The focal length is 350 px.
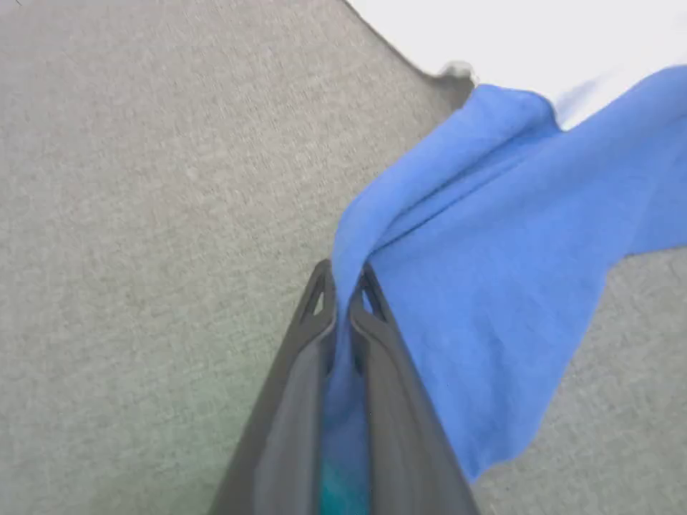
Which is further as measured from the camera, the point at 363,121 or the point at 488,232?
the point at 363,121

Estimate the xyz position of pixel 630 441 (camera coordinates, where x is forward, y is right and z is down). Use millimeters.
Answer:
(112, 91, 59)

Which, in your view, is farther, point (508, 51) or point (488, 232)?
point (508, 51)

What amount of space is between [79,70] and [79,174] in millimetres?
77

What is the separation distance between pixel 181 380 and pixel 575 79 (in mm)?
192

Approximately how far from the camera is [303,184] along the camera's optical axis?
5.65 inches

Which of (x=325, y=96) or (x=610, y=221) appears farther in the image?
(x=325, y=96)

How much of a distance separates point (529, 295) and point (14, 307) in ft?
0.68

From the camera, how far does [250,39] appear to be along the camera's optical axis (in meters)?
0.17

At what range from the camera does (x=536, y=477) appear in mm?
111

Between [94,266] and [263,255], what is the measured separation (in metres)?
0.07

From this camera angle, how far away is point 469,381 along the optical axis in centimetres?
11.6

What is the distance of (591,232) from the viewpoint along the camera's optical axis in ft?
0.41

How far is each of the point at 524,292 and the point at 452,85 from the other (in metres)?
0.09

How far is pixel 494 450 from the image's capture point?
4.41 inches

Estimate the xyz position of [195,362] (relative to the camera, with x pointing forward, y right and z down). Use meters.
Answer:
(0.127, -0.055, 0.039)

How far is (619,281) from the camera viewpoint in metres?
0.12

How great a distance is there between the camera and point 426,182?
0.12 meters

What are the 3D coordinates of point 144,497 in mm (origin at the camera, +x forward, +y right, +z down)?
(117, -68, 83)

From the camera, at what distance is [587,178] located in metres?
0.13

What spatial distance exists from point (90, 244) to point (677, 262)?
9.06 inches
